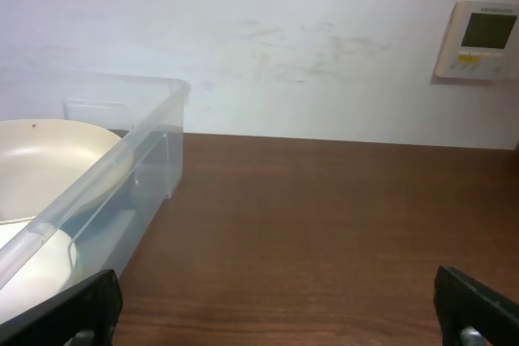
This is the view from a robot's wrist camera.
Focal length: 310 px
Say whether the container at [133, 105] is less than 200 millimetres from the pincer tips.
Nope.
